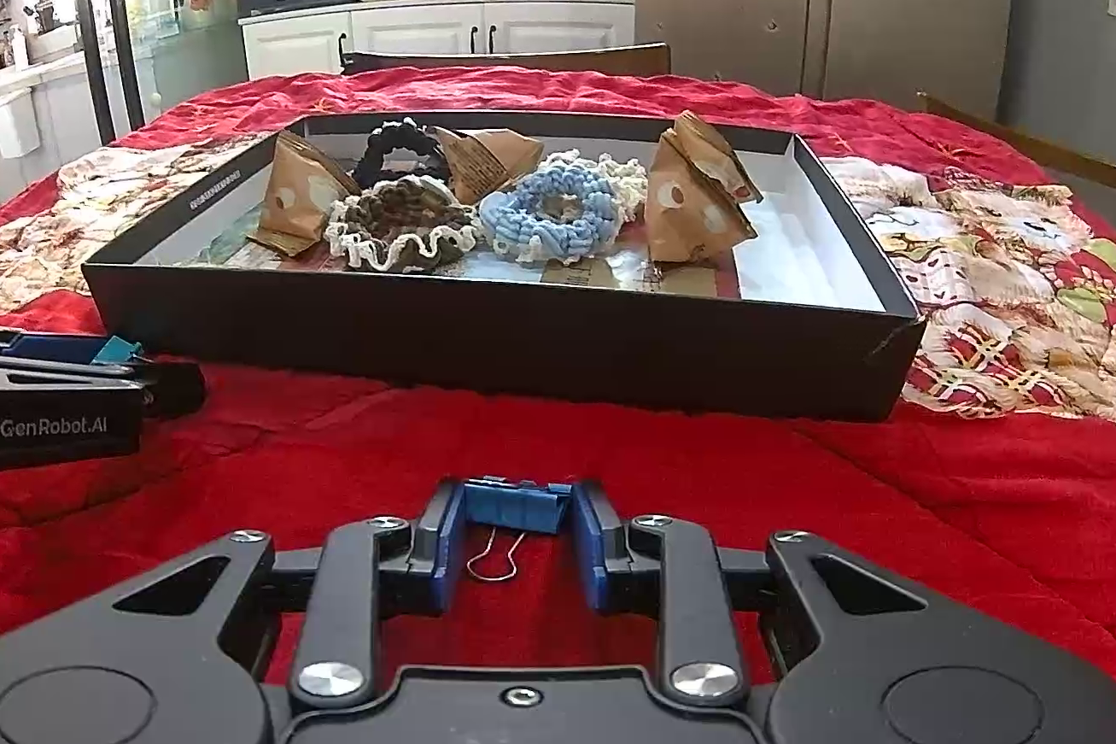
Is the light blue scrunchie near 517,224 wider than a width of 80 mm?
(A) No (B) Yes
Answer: A
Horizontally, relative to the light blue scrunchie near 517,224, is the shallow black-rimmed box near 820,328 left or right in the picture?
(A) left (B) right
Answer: B
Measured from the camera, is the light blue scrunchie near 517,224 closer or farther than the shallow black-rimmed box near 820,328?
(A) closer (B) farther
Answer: B
